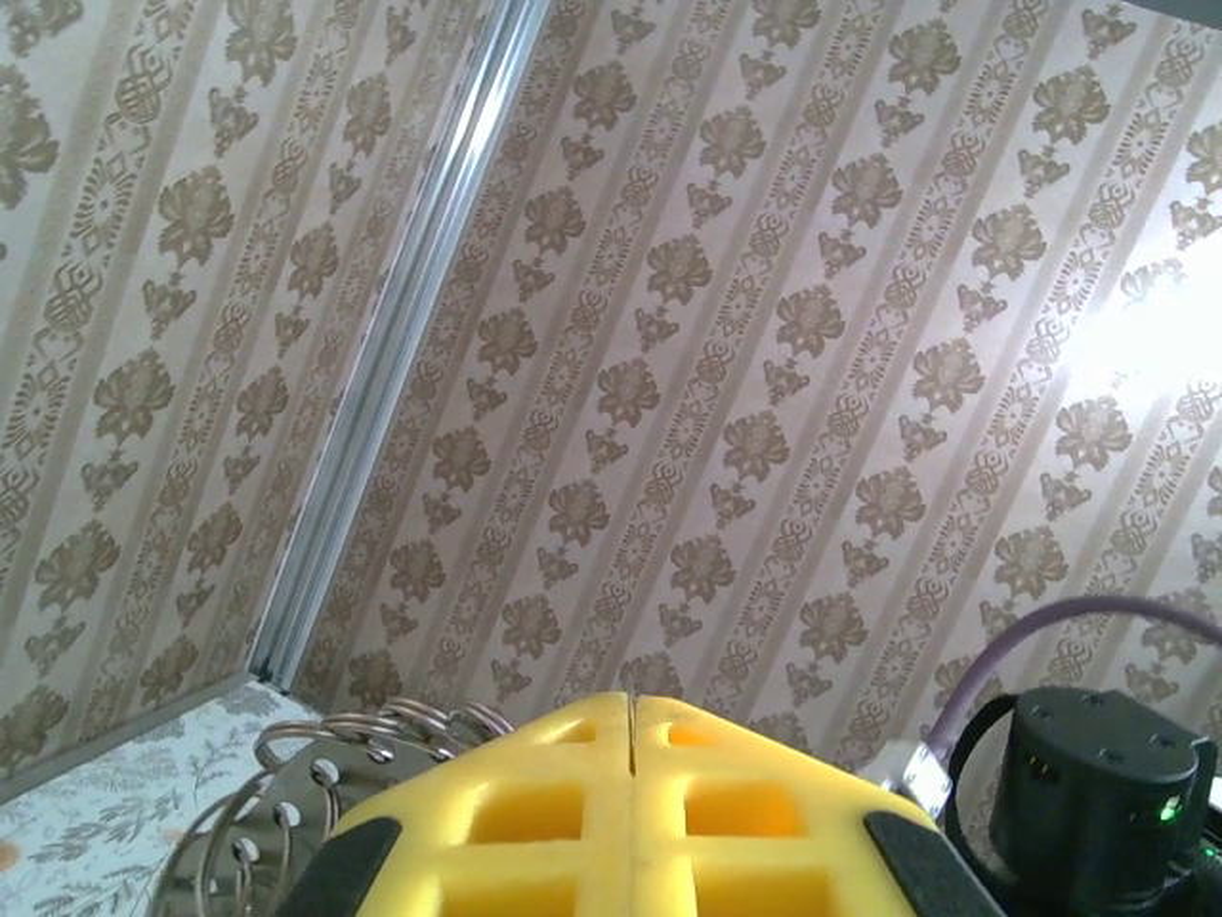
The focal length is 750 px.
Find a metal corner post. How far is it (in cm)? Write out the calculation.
Location: (461, 161)
Endpoints: (369, 327), (417, 345)
Size in pixels = √((417 − 369)² + (345 − 327)²) = 51 px
Physical size ≈ 5.3 cm
Depth = focal length × physical size / size in pixels = 750 × 5.3 / 51 = 77.9 cm
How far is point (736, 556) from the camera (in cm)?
75.4
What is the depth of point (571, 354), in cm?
77.7
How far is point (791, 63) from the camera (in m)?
0.73
